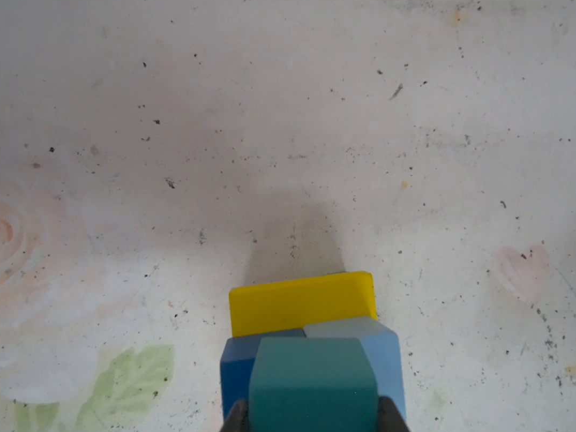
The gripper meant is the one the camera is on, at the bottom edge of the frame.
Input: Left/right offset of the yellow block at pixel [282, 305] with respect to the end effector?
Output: Left 1.2 cm.
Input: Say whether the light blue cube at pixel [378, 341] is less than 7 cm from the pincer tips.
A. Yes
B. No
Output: A
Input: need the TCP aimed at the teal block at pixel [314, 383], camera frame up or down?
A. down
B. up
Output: B
